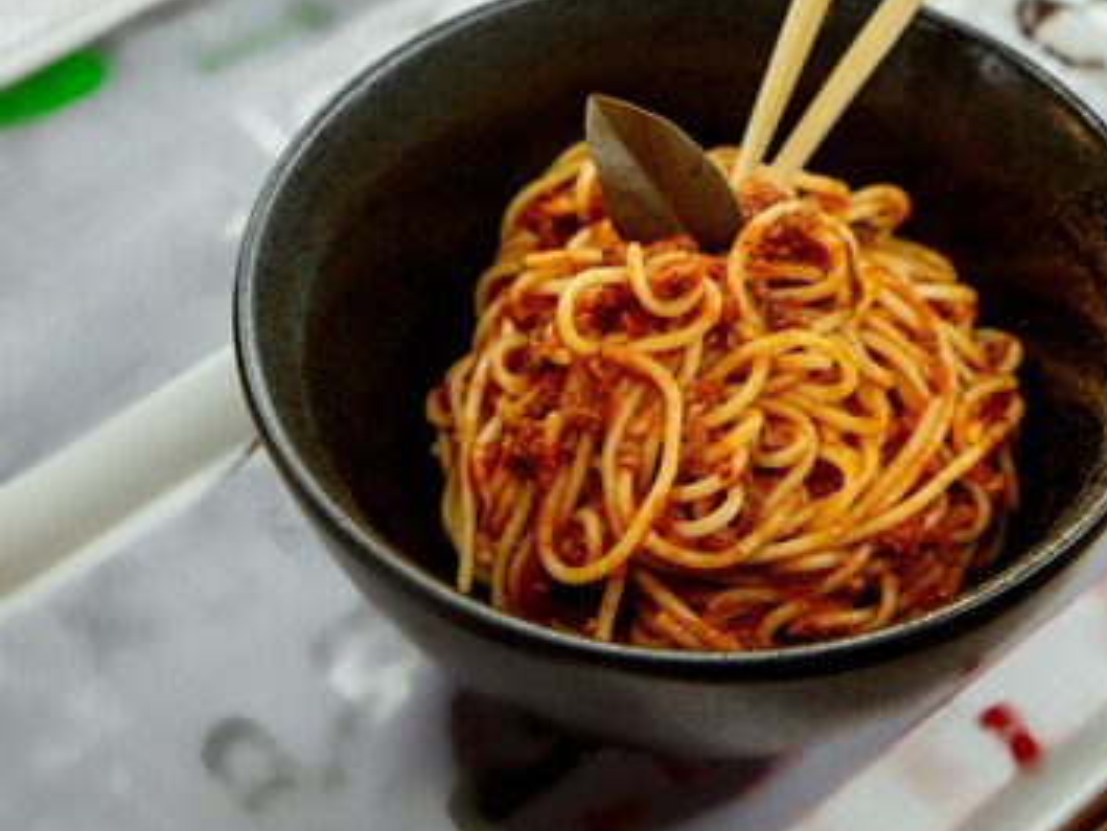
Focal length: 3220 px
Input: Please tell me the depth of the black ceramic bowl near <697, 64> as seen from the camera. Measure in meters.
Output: 0.581 m
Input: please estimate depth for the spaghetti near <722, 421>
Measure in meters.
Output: 0.534 m
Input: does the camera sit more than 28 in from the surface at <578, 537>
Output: nope
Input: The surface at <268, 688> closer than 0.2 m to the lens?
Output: nope
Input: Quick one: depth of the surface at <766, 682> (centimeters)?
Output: 46.5 cm
